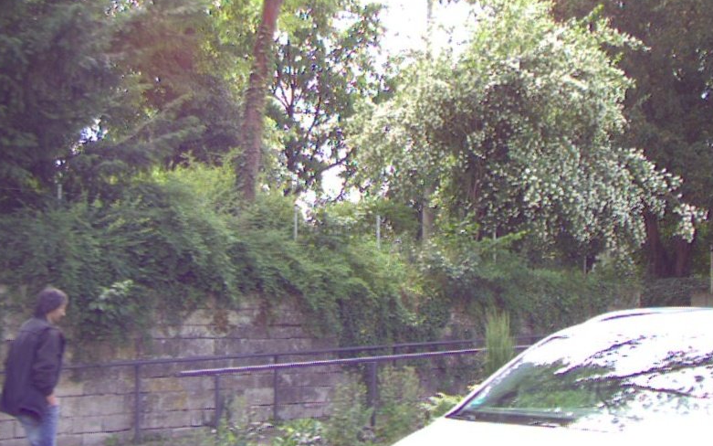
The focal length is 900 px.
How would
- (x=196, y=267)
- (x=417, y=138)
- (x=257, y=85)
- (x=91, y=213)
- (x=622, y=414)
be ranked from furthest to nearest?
(x=417, y=138) → (x=257, y=85) → (x=196, y=267) → (x=91, y=213) → (x=622, y=414)

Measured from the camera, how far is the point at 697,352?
21.9 feet

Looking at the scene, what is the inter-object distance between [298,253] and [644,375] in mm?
6451

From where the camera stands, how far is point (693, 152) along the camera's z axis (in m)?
18.1

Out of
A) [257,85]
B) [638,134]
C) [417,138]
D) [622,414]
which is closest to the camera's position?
[622,414]

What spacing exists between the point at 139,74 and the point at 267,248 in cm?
256

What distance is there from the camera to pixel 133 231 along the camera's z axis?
32.4 feet

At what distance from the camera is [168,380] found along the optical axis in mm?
10009

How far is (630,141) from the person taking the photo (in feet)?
52.5

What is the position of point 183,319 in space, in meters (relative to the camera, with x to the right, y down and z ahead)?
(-2.01, 1.08, 10.28)

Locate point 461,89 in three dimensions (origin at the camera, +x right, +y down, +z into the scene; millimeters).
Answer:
(1707, -2159, 16024)

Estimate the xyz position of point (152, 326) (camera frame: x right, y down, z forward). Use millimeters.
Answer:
(-2301, 1122, 9931)

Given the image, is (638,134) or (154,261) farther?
(638,134)

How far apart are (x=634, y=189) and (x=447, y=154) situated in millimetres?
4775

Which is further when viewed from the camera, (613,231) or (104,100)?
(613,231)

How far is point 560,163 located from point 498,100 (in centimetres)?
148

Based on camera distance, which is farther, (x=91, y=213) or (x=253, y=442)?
(x=91, y=213)

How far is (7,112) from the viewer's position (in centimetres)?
847

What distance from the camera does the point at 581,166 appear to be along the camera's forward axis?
15624 mm

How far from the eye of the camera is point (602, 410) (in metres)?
4.13

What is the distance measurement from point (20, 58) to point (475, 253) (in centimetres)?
744

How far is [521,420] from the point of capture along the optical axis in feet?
13.9

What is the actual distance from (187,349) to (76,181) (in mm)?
2250
